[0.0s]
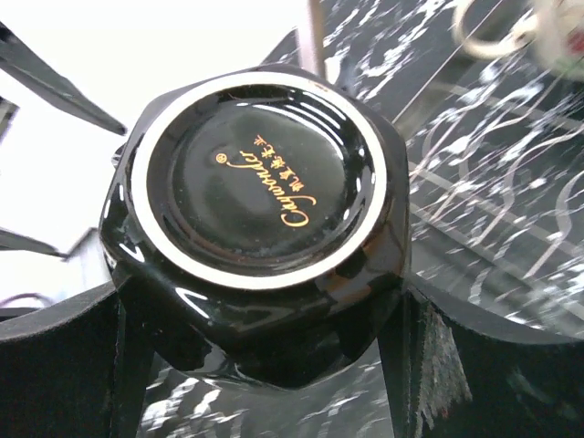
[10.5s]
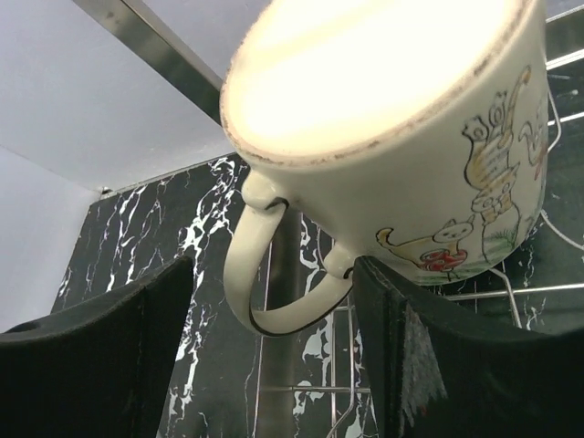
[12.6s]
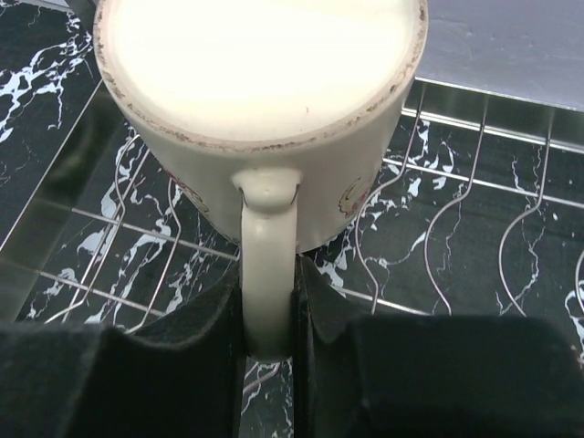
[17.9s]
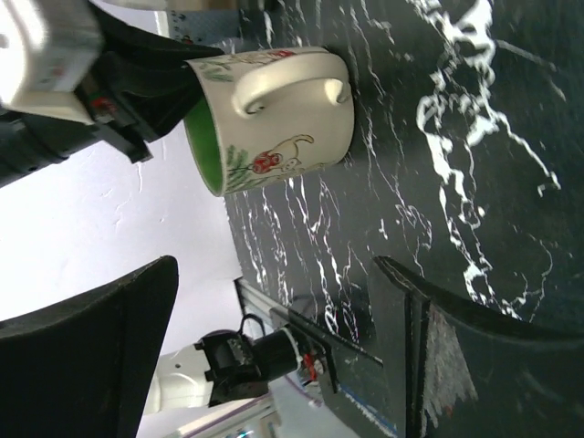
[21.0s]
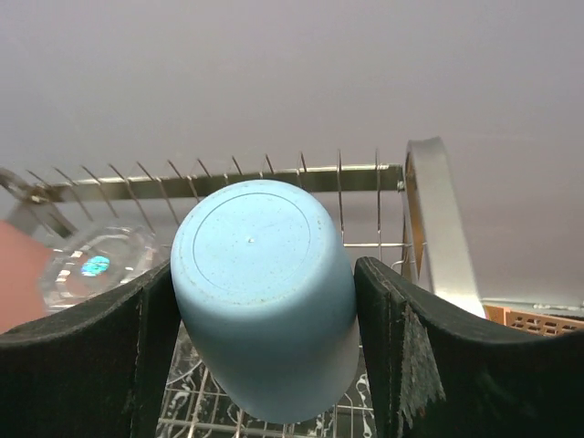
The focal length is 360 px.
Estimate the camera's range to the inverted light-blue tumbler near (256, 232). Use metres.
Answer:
0.117
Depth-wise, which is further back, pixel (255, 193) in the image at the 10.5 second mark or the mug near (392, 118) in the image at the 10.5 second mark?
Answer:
pixel (255, 193) in the image at the 10.5 second mark
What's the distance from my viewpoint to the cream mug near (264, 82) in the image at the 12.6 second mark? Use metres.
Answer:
0.098
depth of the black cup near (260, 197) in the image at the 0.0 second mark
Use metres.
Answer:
0.087
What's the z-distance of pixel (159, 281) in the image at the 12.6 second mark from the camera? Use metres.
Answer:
0.245
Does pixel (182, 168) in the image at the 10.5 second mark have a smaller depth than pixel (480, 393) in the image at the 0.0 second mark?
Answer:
no
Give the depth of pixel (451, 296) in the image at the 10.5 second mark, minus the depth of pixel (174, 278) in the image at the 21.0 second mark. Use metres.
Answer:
0.096
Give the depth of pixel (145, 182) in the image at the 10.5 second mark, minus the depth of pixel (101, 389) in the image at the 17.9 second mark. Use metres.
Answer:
0.382
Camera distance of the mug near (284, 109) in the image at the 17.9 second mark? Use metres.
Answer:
0.250
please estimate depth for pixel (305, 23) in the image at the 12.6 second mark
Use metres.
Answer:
0.102
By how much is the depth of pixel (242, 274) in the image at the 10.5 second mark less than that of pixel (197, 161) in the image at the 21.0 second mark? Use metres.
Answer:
0.342
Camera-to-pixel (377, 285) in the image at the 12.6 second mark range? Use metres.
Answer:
0.233
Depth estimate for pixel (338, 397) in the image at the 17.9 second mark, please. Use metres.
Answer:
0.454
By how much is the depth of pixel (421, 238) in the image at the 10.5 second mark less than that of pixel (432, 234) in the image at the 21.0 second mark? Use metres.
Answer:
0.065
